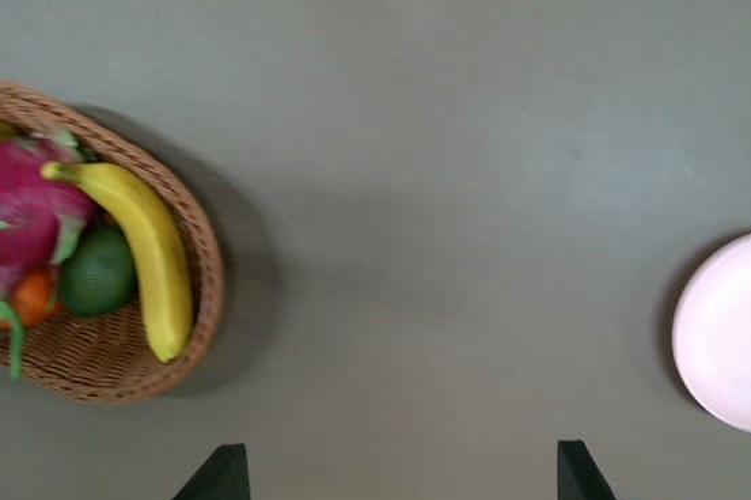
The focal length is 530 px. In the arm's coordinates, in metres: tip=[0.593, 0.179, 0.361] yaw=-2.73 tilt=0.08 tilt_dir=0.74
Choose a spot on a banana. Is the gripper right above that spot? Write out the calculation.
Banana: pixel (113, 186)
Going straight down, the gripper lands at: (450, 269)
Gap right in the picture ≈ -0.289 m
Gap up in the picture ≈ 0.085 m
Picture right, in the arm's axes = (cos(yaw), sin(yaw)) = (cos(-2.73), sin(-2.73)) = (-0.916, -0.400)
Picture up, in the arm's axes = (-sin(yaw), cos(yaw)) = (0.400, -0.916)
Move = gap right · picture right + gap up · picture up = -0.289 · (-0.916, -0.400) + 0.085 · (0.400, -0.916) = (0.299, 0.038) m
Target = tip + move = (0.593, 0.179) + (0.299, 0.038) = (0.892, 0.217) m
Length of the move = √(0.299² + 0.038²) = 0.301 m
Lined up (within 0.02 m)? 0.301 ≥ 0.02, so no
